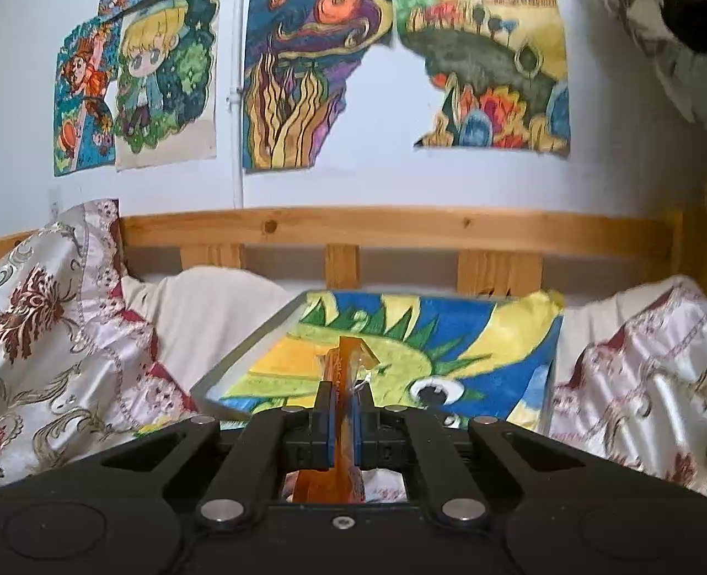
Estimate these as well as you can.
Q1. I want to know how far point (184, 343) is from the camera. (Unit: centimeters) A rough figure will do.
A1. ~50 cm.

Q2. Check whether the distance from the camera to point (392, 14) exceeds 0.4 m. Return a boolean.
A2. True

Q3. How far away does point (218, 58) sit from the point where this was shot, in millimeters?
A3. ~610 mm.

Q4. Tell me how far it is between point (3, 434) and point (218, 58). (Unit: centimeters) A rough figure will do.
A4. ~65 cm.

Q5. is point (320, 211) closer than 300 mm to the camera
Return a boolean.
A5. False

